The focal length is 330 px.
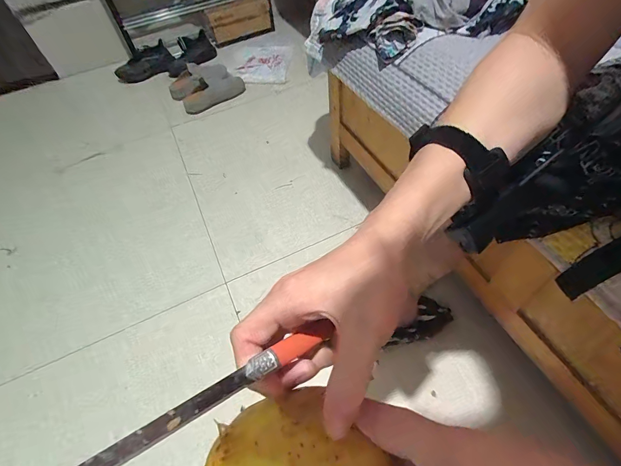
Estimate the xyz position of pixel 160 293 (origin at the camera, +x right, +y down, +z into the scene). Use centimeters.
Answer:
(-40.0, 16.2, 89.0)

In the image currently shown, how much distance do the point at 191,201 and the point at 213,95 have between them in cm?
60.3

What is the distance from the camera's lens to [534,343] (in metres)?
0.561

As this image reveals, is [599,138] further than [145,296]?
No

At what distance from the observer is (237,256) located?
921 mm

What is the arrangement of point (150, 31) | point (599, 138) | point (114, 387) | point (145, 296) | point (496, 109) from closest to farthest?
point (496, 109) → point (599, 138) → point (114, 387) → point (145, 296) → point (150, 31)

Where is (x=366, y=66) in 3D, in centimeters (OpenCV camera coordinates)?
(11.2, -33.6, 67.3)

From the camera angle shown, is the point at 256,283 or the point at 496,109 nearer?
the point at 496,109

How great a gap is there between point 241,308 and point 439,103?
62.3 cm

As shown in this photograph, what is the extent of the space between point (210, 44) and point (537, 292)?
2.058 metres

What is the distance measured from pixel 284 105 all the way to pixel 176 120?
47.7 centimetres

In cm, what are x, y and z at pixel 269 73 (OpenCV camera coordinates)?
(-20.2, -78.2, 163.4)

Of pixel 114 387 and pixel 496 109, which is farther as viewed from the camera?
pixel 114 387

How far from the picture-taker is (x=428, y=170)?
245mm

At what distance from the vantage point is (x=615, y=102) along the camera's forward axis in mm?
317

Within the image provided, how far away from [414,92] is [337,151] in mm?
559

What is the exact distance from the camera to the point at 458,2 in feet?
2.033

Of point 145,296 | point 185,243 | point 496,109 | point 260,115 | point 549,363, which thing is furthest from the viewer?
point 260,115

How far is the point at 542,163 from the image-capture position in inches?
12.27

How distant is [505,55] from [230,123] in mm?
1314

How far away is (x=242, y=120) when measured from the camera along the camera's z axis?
4.798 feet

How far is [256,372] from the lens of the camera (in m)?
0.183

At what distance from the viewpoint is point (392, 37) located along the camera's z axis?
0.630 meters
